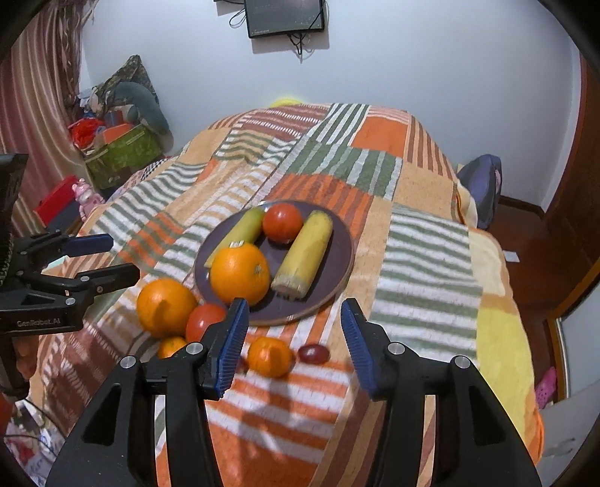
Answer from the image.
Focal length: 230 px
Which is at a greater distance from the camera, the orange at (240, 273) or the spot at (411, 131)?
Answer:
spot at (411, 131)
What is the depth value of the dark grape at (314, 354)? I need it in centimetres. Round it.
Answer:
18
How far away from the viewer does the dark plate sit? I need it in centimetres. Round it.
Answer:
24
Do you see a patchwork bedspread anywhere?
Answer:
yes
